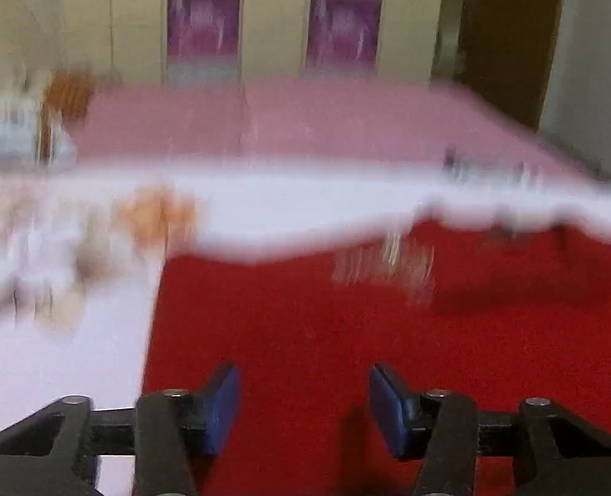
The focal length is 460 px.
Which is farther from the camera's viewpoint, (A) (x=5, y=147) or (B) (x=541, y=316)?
(A) (x=5, y=147)

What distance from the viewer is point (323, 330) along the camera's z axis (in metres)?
0.209

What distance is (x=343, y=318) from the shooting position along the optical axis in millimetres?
219

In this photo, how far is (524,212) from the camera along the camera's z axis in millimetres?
359

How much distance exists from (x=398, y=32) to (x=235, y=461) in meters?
2.568

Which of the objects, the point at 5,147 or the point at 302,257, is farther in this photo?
the point at 5,147

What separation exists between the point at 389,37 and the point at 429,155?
5.030ft

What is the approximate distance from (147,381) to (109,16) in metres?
2.429

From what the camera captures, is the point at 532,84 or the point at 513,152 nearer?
the point at 513,152

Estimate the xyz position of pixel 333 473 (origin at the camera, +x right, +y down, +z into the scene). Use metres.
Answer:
(0.009, 0.074, 0.140)

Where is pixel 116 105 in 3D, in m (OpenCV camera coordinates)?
(-0.726, -0.557, 1.629)

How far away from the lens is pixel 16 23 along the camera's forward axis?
1.459m

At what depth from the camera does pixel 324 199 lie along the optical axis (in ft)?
1.152

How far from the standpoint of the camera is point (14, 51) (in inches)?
58.39

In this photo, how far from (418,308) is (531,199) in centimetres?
23.1

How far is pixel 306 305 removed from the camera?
0.223 meters

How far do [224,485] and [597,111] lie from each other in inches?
135.61

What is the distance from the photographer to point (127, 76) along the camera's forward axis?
2221 mm

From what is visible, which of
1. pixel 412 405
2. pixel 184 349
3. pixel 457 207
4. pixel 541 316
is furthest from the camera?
pixel 457 207

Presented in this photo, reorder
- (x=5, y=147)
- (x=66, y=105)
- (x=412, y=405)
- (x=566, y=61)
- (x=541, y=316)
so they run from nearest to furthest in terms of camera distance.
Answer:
(x=412, y=405), (x=541, y=316), (x=5, y=147), (x=66, y=105), (x=566, y=61)

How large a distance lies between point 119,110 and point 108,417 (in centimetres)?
168.7

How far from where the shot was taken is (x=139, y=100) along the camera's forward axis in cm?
167.5

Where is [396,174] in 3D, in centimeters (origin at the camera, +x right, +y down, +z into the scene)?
(8.1, -6.5, 40.5)
